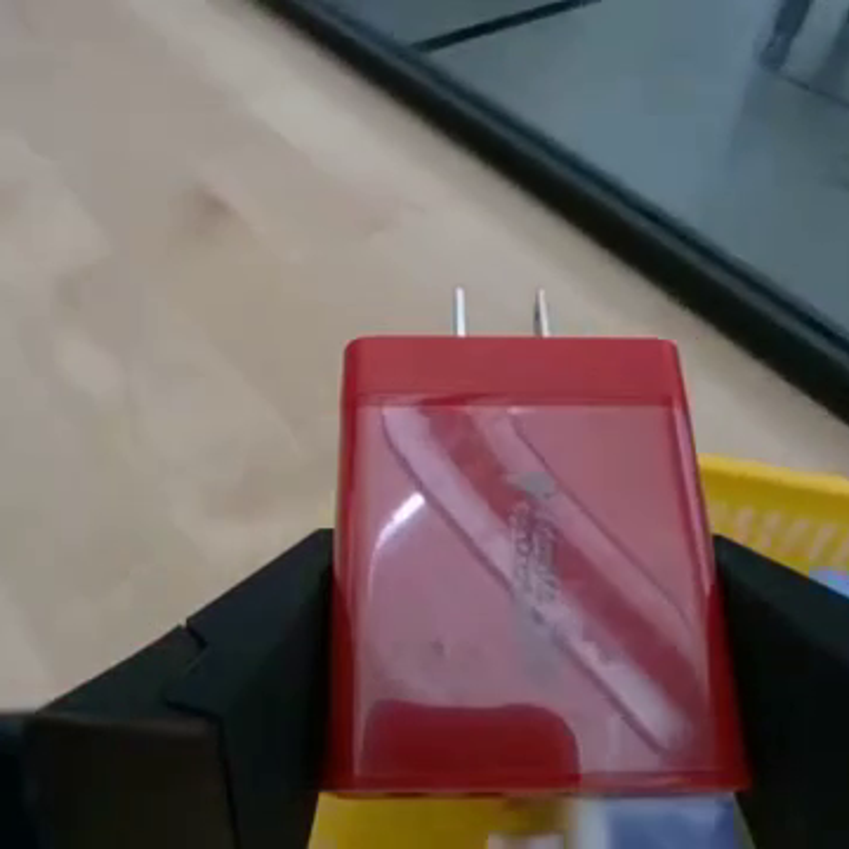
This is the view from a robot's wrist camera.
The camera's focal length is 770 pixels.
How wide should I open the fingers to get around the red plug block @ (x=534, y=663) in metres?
0.042 meters
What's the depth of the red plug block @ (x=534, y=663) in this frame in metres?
0.079 meters
